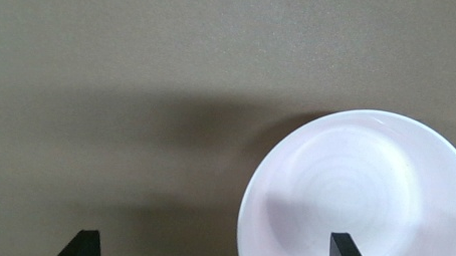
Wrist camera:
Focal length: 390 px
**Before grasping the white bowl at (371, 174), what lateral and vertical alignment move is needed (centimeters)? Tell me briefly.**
8.5 cm right and 1.0 cm up, roughly.

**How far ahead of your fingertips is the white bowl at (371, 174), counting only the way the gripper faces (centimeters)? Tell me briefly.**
6.0 cm from the fingertips.

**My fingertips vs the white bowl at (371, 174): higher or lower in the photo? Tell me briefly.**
In the photo, the fingertips appear lower than the white bowl at (371, 174).

